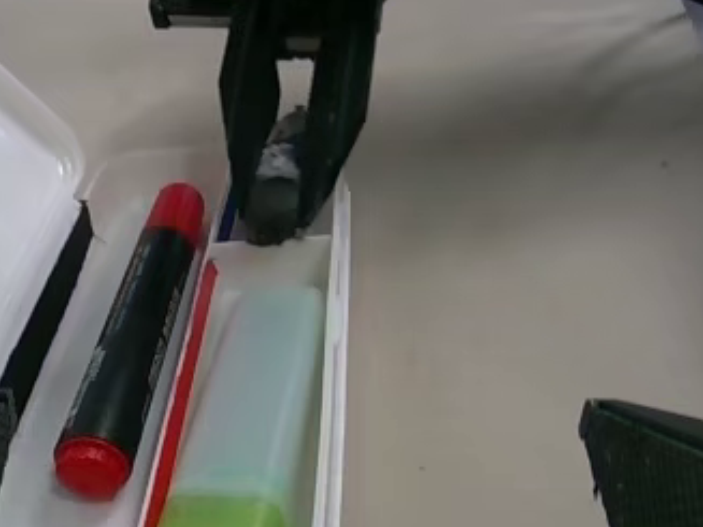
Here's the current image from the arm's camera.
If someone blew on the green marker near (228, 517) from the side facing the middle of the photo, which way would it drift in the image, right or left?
Left.
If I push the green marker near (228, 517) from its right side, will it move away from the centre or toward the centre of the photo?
Away from the centre.
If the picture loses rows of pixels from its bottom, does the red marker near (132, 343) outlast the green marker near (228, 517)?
Yes.
